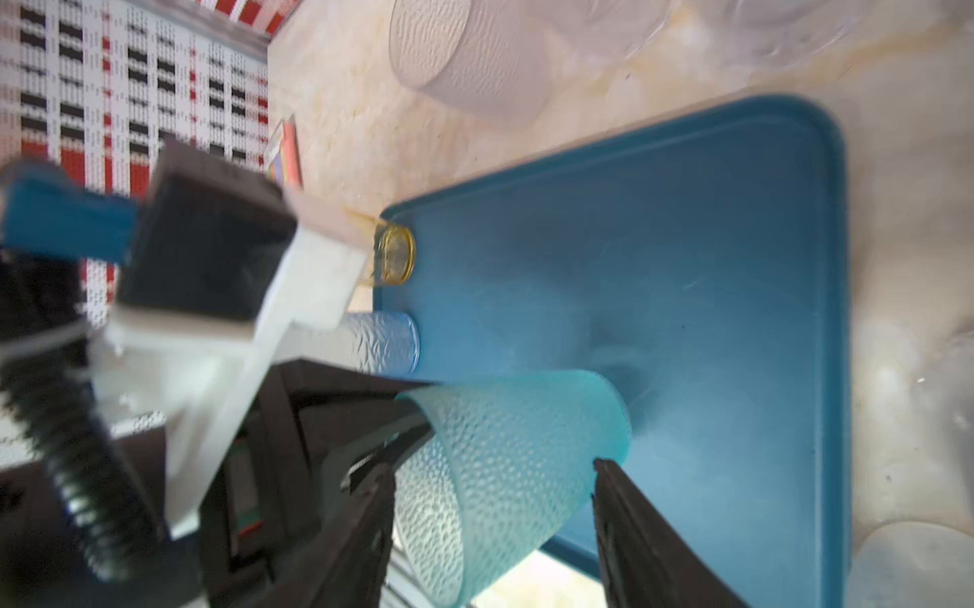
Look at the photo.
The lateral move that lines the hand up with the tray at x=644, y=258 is 9.6 centimetres right.
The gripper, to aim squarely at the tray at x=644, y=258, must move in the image up.
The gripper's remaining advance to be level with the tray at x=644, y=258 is 14.2 centimetres.
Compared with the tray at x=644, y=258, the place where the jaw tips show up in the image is lower.
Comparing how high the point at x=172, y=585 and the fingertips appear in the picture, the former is lower.
